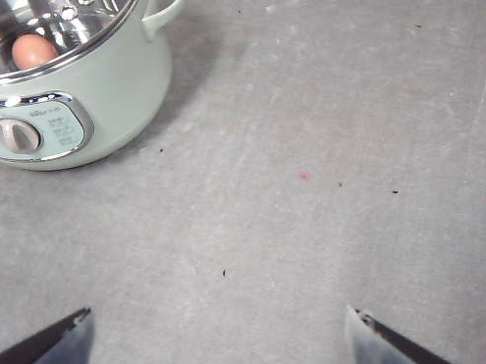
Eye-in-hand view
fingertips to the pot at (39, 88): 31.6 cm
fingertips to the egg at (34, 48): 43.1 cm
